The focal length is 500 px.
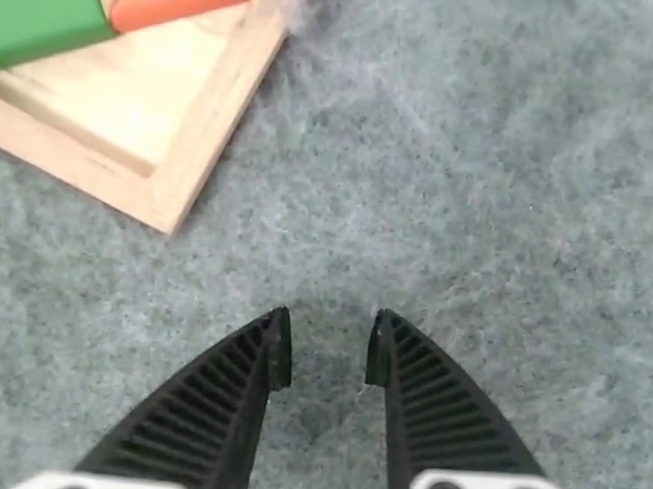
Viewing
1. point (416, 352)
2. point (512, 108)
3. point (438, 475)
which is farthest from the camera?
point (512, 108)

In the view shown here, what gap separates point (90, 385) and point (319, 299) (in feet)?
0.201

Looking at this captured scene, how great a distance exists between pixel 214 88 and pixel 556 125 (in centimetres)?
9.4

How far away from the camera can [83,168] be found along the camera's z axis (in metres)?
0.117

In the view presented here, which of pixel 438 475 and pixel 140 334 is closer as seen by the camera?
pixel 438 475

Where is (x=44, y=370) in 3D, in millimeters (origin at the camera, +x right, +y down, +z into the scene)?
(-70, 31, 125)

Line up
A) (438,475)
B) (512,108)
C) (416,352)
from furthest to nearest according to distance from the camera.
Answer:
1. (512,108)
2. (416,352)
3. (438,475)

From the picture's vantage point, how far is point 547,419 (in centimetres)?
14.4

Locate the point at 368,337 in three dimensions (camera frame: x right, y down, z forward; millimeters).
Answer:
(11, 25, 135)

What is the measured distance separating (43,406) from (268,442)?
57mm

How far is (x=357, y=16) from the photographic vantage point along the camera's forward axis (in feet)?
0.441

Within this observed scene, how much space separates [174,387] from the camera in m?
0.095

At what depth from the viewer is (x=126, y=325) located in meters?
0.128

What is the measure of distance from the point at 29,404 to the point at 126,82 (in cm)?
8.3

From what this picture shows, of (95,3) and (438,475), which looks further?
(95,3)

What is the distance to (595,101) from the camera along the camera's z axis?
0.144 m

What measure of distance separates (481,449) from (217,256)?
77 millimetres

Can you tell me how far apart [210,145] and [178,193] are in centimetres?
1.4

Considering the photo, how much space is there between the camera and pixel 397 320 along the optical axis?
0.122 m

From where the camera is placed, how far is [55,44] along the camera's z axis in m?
0.118

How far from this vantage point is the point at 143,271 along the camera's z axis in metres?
0.128

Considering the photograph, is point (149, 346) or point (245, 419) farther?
point (149, 346)

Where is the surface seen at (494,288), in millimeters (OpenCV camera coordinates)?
(47, 12, 141)
